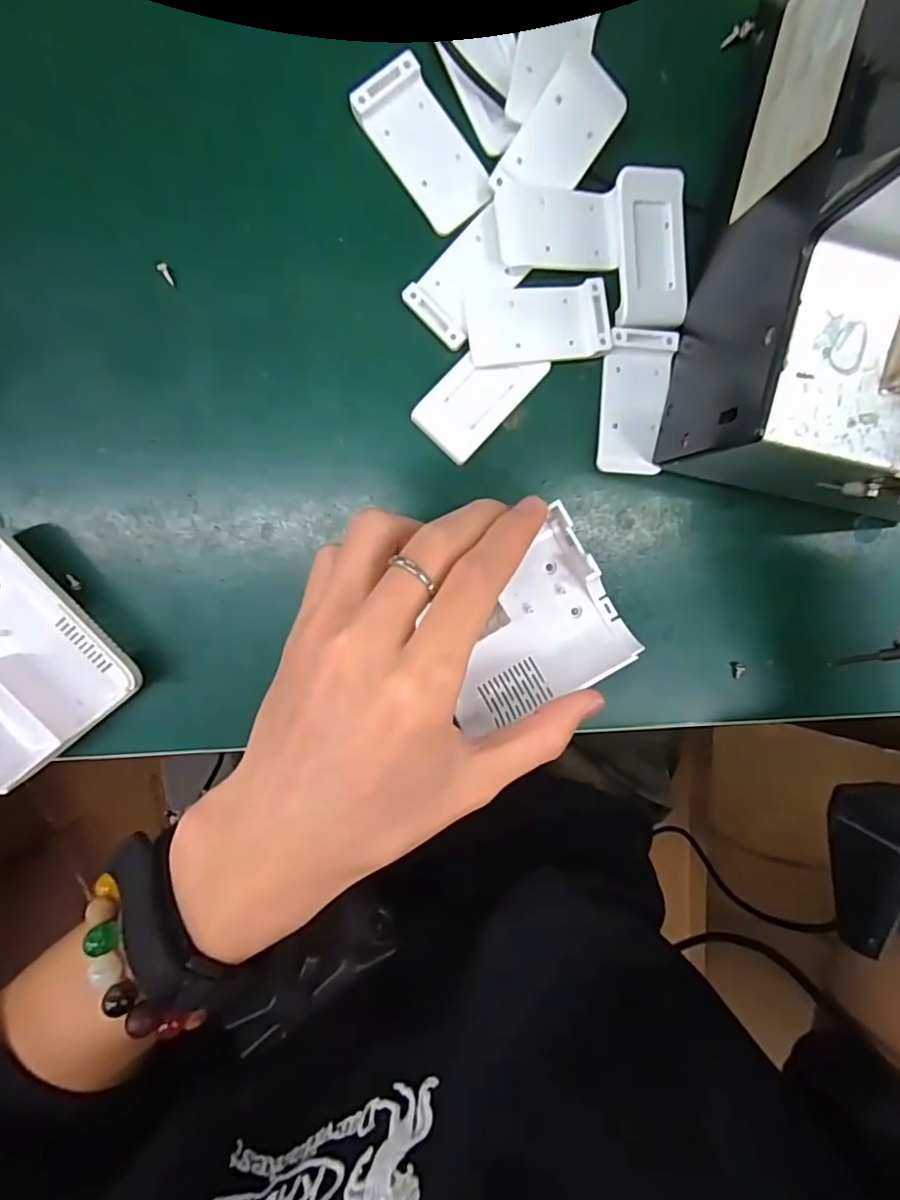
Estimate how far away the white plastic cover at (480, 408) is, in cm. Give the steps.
Endpoints: (549, 363), (454, 463)
Real span ≈ 5.5 cm
Span in pixels = sqrt((549 - 454)^2 + (463 - 363)^2) = 138 px
Focal length ≈ 560 px
Depth = focal length * real span / span in pixels = 560 * 5.5 / 138 = 22.3 cm
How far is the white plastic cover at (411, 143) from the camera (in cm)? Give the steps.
Endpoints: (375, 73), (471, 217)
Real span ≈ 6.5 cm
Span in pixels = sqrt((471 - 375)^2 + (217 - 73)^2) = 173 px
Depth = focal length * real span / span in pixels = 560 * 6.5 / 173 = 21.0 cm
